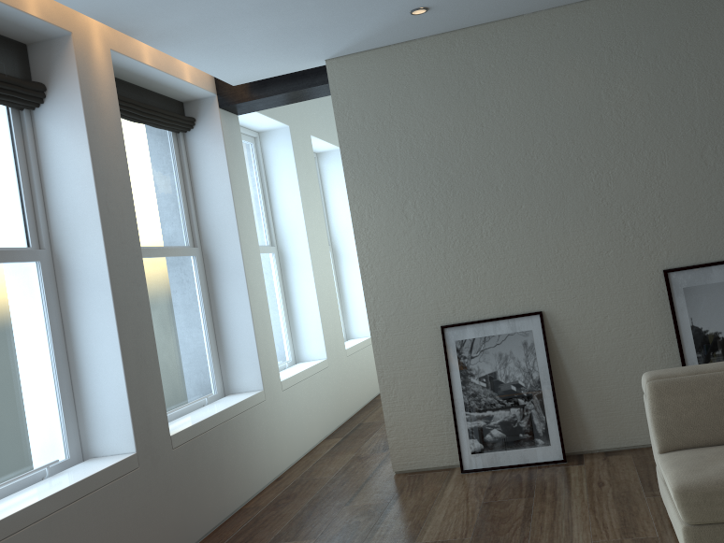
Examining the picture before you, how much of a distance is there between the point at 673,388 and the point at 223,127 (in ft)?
13.0

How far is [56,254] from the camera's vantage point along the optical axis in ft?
15.1

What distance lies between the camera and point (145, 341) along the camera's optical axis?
15.7 ft

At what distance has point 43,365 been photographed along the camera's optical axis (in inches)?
173

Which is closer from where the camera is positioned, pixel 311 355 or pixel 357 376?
pixel 311 355

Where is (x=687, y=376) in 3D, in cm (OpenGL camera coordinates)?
(157, -50, -400)

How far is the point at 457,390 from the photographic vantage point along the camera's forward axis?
5.69 m

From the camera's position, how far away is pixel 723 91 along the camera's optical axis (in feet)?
17.4

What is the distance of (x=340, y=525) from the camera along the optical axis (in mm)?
4891

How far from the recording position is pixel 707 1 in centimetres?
531

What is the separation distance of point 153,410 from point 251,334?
1.73 meters

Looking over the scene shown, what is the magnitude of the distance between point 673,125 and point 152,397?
3.70 metres

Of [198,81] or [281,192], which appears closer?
[198,81]

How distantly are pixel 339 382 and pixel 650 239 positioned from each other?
3.88 meters

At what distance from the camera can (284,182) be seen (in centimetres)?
819

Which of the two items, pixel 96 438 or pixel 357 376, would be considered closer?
pixel 96 438

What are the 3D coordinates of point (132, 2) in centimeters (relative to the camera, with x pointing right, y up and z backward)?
(-118, 138, -422)

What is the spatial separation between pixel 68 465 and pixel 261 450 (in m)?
1.93

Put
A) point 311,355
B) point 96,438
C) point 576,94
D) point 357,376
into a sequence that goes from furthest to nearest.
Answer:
point 357,376, point 311,355, point 576,94, point 96,438

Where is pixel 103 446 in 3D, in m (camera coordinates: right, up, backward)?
(-1.41, -0.95, -4.56)

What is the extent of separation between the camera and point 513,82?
5621mm

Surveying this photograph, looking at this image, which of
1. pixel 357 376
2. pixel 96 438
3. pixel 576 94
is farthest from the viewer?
pixel 357 376

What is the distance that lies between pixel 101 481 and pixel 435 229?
9.10 feet
